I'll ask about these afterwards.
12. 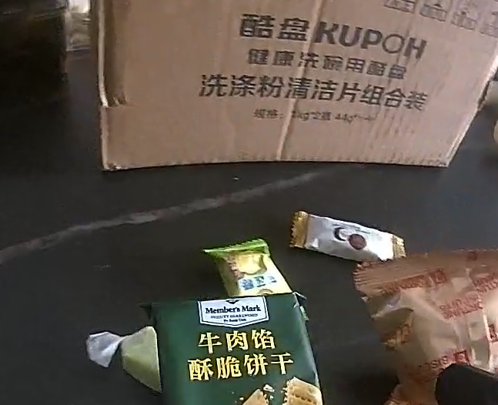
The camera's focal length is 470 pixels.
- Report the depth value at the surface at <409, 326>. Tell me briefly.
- Its depth is about 15.7cm.
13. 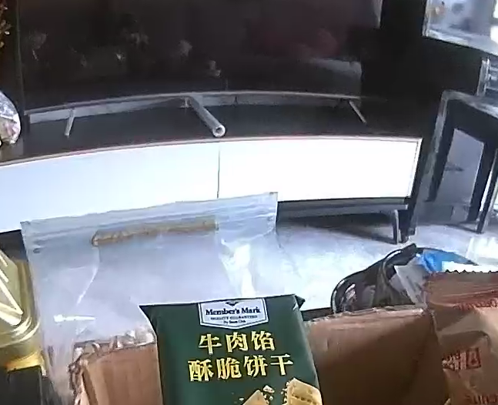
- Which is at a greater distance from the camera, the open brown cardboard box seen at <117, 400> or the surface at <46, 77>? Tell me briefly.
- The surface at <46, 77> is further away.
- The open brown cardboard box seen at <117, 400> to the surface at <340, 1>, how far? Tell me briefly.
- Roughly 157.7cm in a straight line.
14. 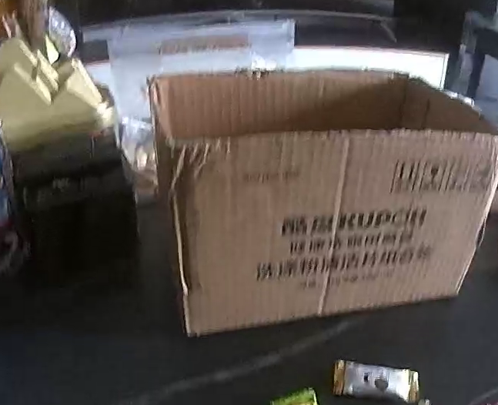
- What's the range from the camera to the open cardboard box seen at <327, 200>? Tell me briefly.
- Its depth is about 28.9cm.
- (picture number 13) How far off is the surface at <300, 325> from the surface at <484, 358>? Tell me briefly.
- About 6.0cm.
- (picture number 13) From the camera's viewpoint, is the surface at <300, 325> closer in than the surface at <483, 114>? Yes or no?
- yes
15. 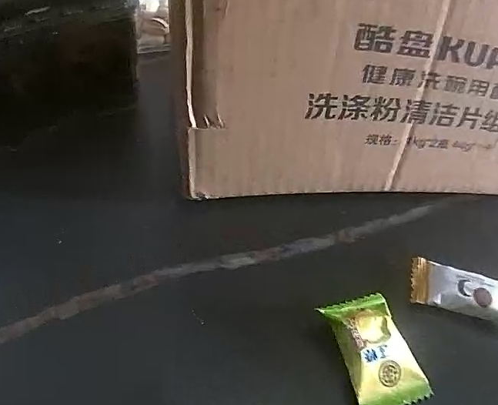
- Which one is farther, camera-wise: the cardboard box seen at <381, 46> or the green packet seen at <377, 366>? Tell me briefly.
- The cardboard box sits farther back.
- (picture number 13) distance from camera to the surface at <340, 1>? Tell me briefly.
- Looks like 152.8cm.
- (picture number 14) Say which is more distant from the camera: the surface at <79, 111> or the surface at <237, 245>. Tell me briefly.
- The farther one is the surface at <79, 111>.
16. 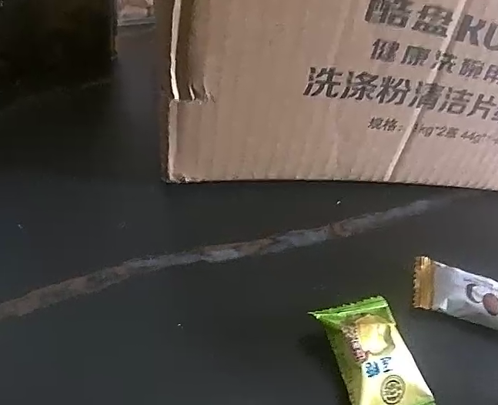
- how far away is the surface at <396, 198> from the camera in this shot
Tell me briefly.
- The camera is 21.6cm from the surface at <396, 198>.
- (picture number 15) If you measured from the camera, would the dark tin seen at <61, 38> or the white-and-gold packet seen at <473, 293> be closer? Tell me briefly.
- Going with the white-and-gold packet.
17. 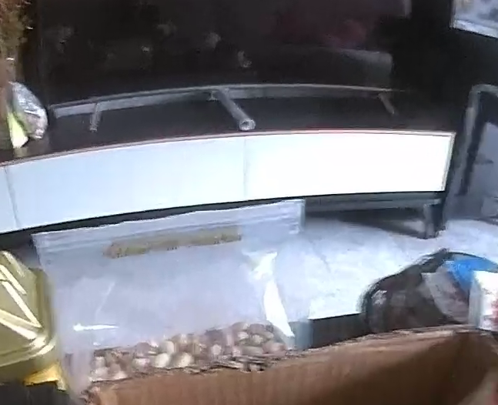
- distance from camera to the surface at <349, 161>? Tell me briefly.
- Estimated at 137.6cm.
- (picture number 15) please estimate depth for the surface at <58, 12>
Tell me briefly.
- About 28.2cm from the camera.
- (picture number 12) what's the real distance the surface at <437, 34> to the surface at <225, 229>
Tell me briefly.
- Around 15.9cm, point to point.
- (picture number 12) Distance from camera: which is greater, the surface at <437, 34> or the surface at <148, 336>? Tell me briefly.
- The surface at <437, 34>, by depth.
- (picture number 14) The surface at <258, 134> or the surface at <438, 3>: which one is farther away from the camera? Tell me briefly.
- I'd go with the surface at <438, 3>.
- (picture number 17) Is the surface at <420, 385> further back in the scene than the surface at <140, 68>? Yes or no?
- no
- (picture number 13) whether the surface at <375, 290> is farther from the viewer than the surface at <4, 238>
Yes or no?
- no
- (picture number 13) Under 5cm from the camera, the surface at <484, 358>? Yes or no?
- no
